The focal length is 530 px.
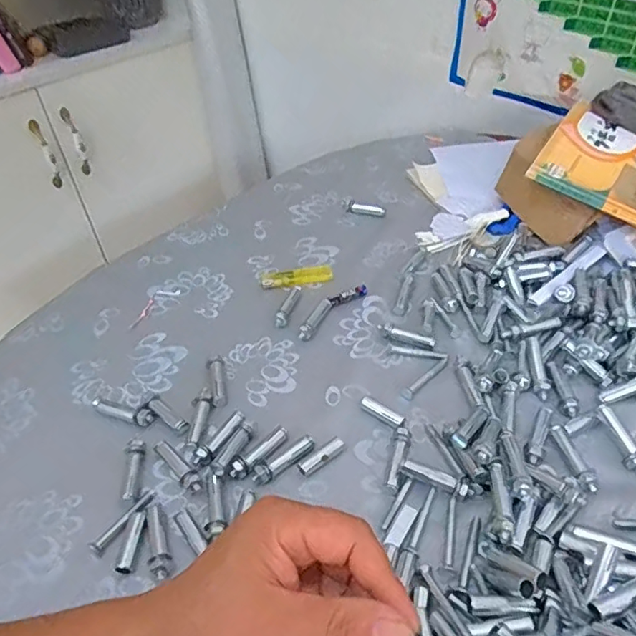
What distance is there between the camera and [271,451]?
0.417m

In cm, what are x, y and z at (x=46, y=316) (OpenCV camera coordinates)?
(-27.9, -0.1, 55.0)

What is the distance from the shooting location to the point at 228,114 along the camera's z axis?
4.187ft

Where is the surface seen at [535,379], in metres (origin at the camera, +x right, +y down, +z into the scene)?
(0.182, 0.051, 0.447)

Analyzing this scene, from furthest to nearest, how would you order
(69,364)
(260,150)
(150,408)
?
(260,150)
(69,364)
(150,408)

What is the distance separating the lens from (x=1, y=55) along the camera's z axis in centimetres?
103.6

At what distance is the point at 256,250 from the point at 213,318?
11.7cm

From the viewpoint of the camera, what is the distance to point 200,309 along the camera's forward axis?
1.790 ft

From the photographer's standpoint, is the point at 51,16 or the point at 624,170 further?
the point at 51,16

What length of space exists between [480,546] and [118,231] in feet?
3.560

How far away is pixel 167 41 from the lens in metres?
1.126

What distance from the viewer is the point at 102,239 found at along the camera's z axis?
119.3cm

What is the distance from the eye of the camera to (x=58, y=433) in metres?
0.450

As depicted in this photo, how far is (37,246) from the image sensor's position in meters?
1.118

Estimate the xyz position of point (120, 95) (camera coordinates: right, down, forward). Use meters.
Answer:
(-0.409, -0.460, 1.105)

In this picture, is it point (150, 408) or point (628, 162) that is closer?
point (150, 408)

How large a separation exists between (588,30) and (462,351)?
0.477 meters

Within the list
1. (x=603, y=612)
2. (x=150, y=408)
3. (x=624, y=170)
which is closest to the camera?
(x=603, y=612)

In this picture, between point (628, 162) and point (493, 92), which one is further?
point (493, 92)

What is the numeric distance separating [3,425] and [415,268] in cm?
41.8

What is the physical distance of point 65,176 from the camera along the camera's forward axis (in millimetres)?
1086

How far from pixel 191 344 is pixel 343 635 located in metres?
0.336

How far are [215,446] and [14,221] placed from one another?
2.878 ft
